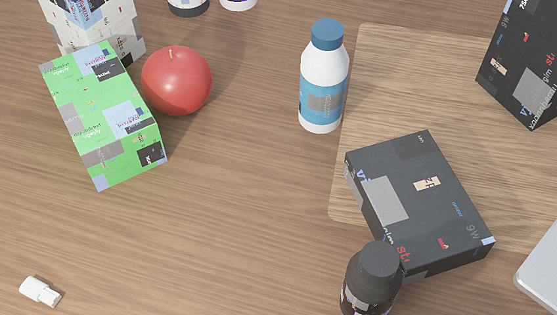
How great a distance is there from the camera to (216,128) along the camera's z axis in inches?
24.45

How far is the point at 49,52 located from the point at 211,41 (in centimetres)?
19.4

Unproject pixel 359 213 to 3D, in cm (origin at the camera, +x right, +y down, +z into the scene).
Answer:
(7.9, 5.5, 56.1)

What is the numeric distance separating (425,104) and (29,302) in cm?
45.0

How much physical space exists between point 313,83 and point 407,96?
14.4 centimetres

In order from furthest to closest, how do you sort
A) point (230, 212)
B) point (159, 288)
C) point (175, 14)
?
point (175, 14), point (230, 212), point (159, 288)

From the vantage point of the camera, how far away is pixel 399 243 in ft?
1.646

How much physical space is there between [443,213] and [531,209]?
10.8cm

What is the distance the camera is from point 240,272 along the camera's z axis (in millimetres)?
526

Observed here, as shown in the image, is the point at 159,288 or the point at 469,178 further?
the point at 469,178

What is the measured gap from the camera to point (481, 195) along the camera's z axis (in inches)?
22.55

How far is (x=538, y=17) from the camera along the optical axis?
540 millimetres

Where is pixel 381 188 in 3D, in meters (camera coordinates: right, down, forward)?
(0.096, 0.029, 0.534)

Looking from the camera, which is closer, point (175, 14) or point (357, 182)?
point (357, 182)

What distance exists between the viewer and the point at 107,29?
0.614 meters

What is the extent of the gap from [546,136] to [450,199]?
16.8cm

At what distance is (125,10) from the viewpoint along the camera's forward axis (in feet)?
2.041

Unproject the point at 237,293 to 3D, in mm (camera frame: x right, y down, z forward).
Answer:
(-37, 122, 515)

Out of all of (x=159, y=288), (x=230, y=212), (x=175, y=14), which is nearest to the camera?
(x=159, y=288)

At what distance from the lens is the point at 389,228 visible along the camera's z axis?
510 mm

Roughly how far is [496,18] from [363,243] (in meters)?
0.367

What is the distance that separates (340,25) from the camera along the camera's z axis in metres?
0.528
